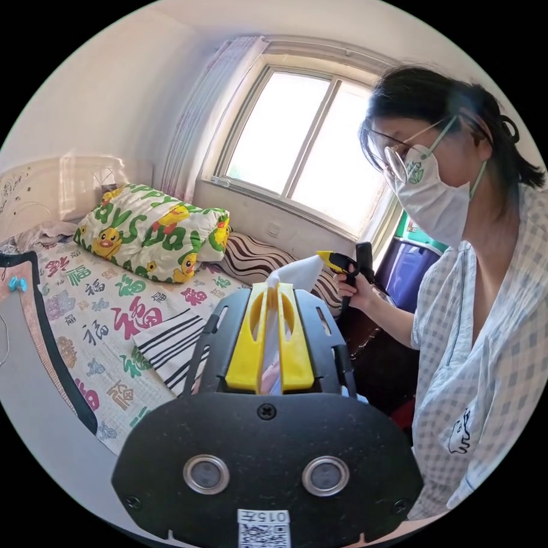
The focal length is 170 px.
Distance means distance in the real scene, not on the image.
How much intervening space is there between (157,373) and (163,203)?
1.110m

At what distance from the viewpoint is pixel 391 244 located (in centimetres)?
100.6

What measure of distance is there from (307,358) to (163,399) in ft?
1.919

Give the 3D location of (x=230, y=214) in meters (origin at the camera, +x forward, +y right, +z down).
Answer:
(1.525, -0.414, -0.573)

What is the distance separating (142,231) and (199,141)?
3.436 ft

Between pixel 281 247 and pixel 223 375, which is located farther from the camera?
pixel 281 247

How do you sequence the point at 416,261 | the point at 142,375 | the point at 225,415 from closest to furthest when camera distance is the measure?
the point at 225,415 < the point at 142,375 < the point at 416,261

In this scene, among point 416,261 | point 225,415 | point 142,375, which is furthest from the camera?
point 416,261

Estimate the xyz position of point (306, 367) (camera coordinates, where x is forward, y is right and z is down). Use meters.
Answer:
(0.066, 0.014, 0.040)

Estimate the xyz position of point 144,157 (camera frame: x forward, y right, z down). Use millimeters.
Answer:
(1424, -1604, -1470)

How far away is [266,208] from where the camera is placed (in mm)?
1440

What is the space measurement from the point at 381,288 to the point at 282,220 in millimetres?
965

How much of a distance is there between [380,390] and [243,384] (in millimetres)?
1212

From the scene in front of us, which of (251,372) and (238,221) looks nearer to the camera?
(251,372)

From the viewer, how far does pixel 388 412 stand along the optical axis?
735mm

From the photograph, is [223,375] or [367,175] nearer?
[223,375]

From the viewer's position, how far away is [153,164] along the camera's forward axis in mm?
1538

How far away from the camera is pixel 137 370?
1.300ft

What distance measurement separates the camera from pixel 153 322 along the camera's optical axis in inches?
23.78

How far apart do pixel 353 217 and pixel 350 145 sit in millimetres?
736

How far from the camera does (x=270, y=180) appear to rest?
1.610 metres

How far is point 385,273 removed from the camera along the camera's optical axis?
1039 mm

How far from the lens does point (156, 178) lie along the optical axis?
151.0cm
